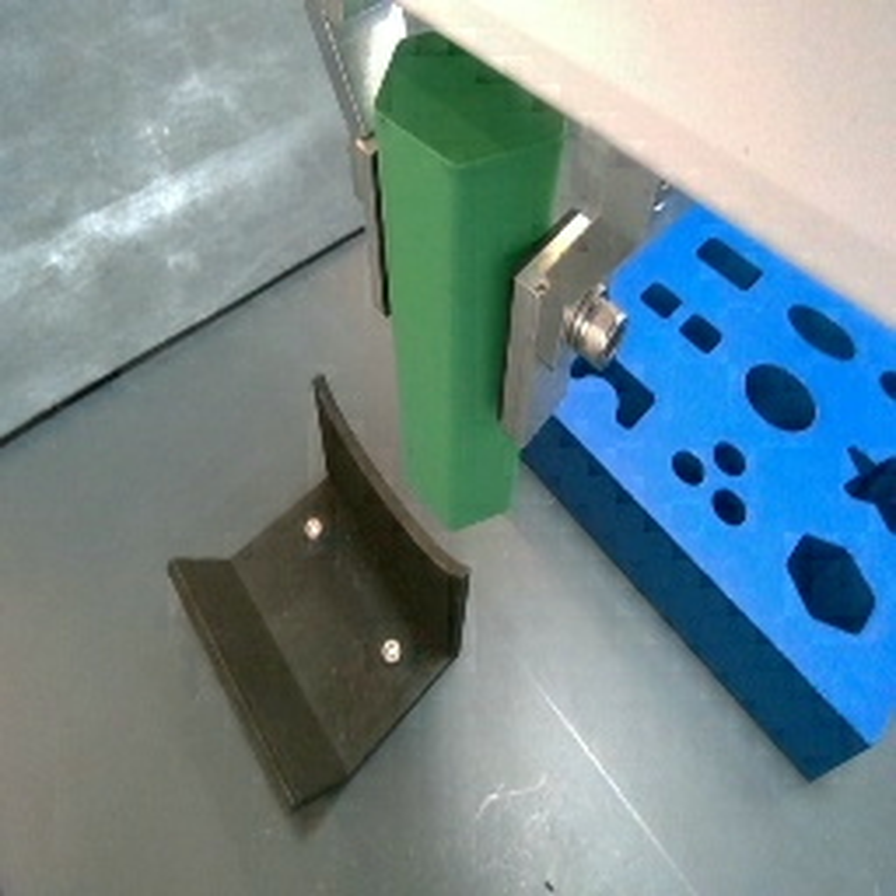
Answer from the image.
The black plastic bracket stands 2.5in high.
